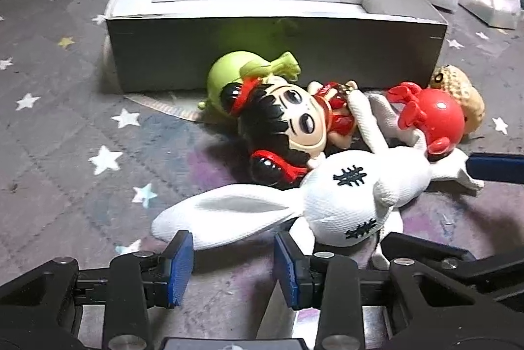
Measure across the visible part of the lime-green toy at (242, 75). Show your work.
True size ≈ 6.6 cm
Endpoints: (207, 91), (291, 54)
Size in pixels = √((291 - 207)² + (91 - 54)²) = 92 px
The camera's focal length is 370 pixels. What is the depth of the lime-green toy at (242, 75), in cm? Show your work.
Distance = focal length × true size / size in pixels = 370 × 6.6 / 92 = 26.5 cm
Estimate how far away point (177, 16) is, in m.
0.250
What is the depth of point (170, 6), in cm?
41.7
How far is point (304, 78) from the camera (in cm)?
29.7
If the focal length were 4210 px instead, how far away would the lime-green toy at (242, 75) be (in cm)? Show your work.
Distance = focal length × true size / size in pixels = 4210 × 6.6 / 92 = 302.0 cm
